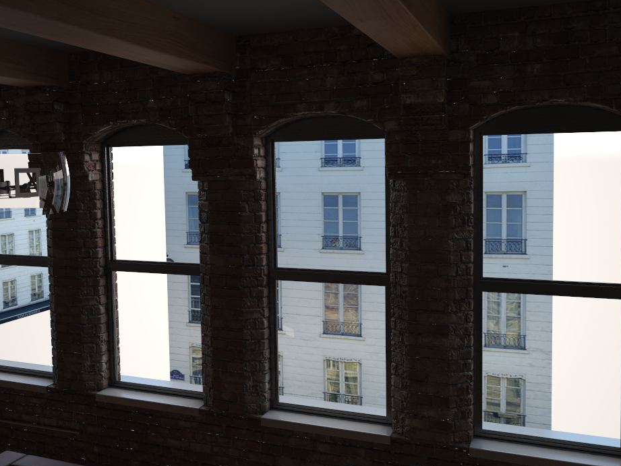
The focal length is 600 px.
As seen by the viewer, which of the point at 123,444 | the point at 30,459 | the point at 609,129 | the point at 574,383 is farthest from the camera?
the point at 123,444

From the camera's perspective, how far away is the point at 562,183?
12.0ft

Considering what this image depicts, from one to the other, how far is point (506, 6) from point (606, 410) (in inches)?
98.9

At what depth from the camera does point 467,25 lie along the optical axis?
139 inches

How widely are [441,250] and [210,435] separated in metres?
2.25

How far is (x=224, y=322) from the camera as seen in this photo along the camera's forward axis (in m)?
4.40

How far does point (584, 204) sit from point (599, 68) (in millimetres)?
821

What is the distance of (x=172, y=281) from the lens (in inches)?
187

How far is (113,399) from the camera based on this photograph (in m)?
4.84

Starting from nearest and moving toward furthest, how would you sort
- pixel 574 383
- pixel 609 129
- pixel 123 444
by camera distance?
1. pixel 609 129
2. pixel 574 383
3. pixel 123 444

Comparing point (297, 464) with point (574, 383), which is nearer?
point (574, 383)

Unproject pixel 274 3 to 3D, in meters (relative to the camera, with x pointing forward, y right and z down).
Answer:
(3.27, -0.20, -1.28)

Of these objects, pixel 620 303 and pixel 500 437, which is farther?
pixel 500 437

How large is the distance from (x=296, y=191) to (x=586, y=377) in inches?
88.4

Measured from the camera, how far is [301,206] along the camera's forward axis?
14.1ft

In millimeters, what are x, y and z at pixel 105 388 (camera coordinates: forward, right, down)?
(4994, -1677, 1266)

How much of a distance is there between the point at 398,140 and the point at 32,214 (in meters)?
2.28

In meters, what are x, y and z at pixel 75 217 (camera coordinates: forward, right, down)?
(4.81, -1.87, -0.13)

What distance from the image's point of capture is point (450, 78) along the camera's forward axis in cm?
360

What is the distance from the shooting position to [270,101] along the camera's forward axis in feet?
13.3

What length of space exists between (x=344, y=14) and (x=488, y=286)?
6.90 feet

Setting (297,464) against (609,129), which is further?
(297,464)

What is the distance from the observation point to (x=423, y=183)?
3.76 m
